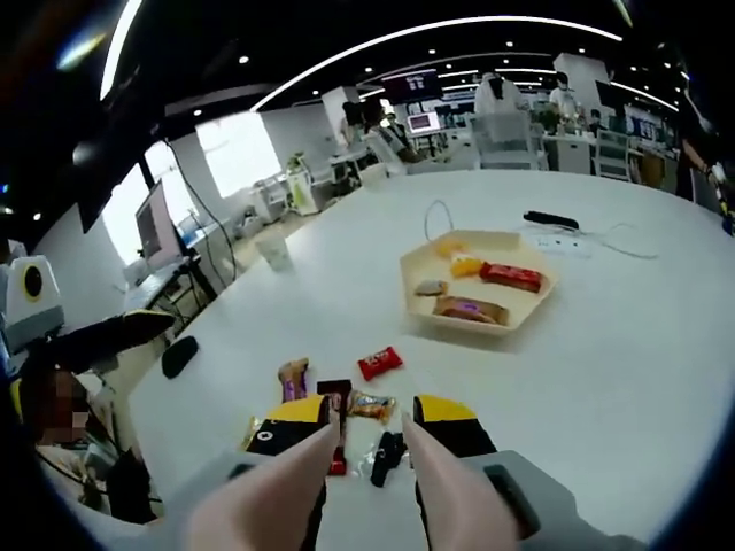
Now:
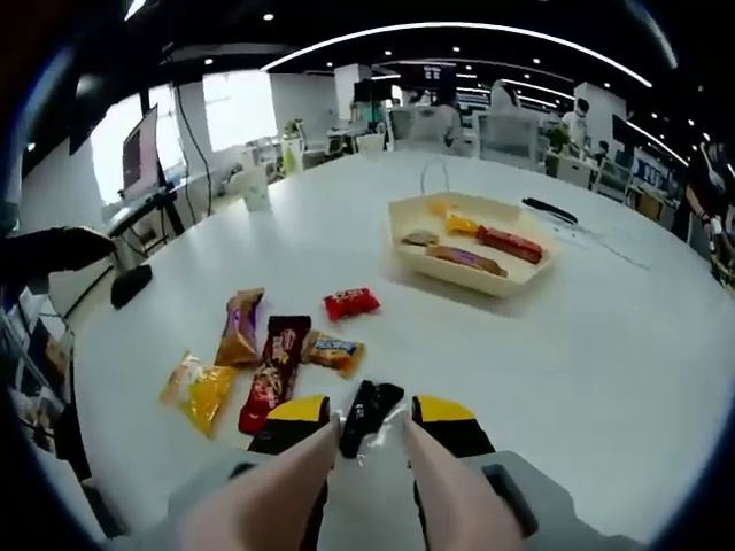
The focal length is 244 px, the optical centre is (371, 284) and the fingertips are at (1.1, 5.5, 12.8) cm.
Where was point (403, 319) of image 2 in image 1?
[424, 371]
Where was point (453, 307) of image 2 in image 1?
[466, 352]
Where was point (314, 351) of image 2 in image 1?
[357, 408]
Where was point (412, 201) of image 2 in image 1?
[420, 250]
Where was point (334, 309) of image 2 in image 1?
[367, 371]
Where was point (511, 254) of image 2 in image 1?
[514, 287]
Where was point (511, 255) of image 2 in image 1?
[514, 288]
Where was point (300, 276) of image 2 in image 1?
[334, 340]
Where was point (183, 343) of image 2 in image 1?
[245, 410]
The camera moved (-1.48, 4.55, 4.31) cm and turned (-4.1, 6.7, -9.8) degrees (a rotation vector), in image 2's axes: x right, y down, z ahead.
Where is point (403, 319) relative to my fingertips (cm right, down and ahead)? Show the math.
In image 1: (424, 371)
Lens distortion: too large to triangulate
Depth by eye: about 18.9 cm
Right of the camera = (x - centre x) * depth / focal length = (403 - 371) * 18.9 / 244 = 2.5 cm
Down from the camera = (y - centre y) * depth / focal length = (319 - 284) * 18.9 / 244 = 2.7 cm
Offset = (right, down, depth) - fingertips = (2.5, 2.7, 18.9) - (1.1, 5.5, 12.8) = (1.4, -2.8, 6.1) cm
If I closed now, would that point be between the fingertips? no
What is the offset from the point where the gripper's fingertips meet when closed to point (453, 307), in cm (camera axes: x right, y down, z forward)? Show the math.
In image 1: (466, 352)
Lens distortion: too large to triangulate
Depth by eye: about 19.5 cm
Right of the camera: about 6.8 cm
Down from the camera: about 1.9 cm
Offset = (right, down, depth) - fingertips = (6.8, 1.9, 19.5) - (1.1, 5.5, 12.8) = (5.7, -3.6, 6.7) cm
If I closed now, would that point be between the fingertips? no
